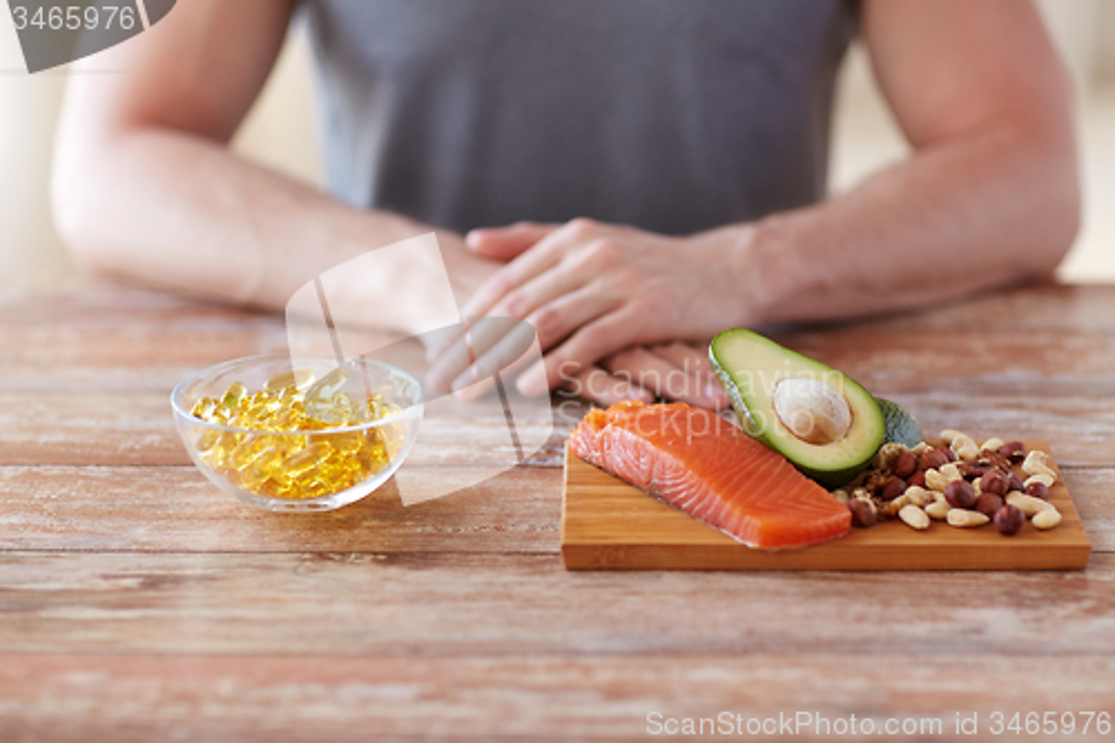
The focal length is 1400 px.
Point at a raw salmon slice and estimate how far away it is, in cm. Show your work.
Position in the image: (710, 474)
Opposite edges: (583, 420), (846, 532)
Size in pixels = √((846 - 583)² + (532 - 420)²) = 286 px
Actual size ≈ 15.1 cm
Distance = focal length · actual size / size in pixels = 1400 · 15.1 / 286 = 73.9 cm
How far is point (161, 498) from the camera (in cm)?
78.2
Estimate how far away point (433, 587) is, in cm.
69.0
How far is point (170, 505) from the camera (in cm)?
77.3
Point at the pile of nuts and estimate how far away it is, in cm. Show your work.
Position in the image: (955, 485)
Opposite edges: (832, 494), (1055, 480)
Size in pixels = √((1055 - 832)² + (494 - 480)²) = 223 px
Actual size ≈ 11.9 cm
Distance = focal length · actual size / size in pixels = 1400 · 11.9 / 223 = 74.7 cm
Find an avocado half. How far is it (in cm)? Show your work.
Position in the image: (799, 407)
Opposite edges: (712, 342), (870, 460)
Size in pixels = √((870 - 712)² + (460 - 342)²) = 197 px
Actual size ≈ 10.9 cm
Distance = focal length · actual size / size in pixels = 1400 · 10.9 / 197 = 77.5 cm
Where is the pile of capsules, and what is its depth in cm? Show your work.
Position in the image: (295, 436)
Opposite edges: (199, 436), (400, 438)
Size in pixels = √((400 - 199)² + (438 - 436)²) = 201 px
Actual size ≈ 10.6 cm
Distance = focal length · actual size / size in pixels = 1400 · 10.6 / 201 = 73.8 cm
